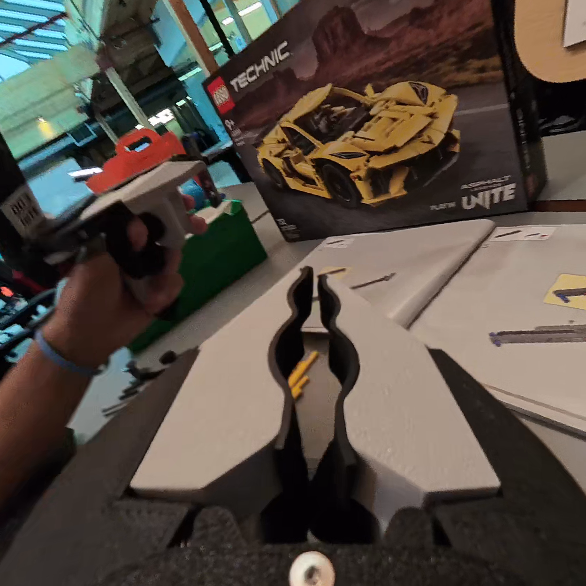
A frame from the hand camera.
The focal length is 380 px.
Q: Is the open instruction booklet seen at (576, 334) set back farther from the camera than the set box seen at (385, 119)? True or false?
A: False
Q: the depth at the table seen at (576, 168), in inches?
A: 15
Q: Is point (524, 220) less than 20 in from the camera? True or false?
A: True
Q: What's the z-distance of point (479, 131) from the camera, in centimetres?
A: 36
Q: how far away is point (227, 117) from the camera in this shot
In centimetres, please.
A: 57
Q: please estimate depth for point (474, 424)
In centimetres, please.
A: 7
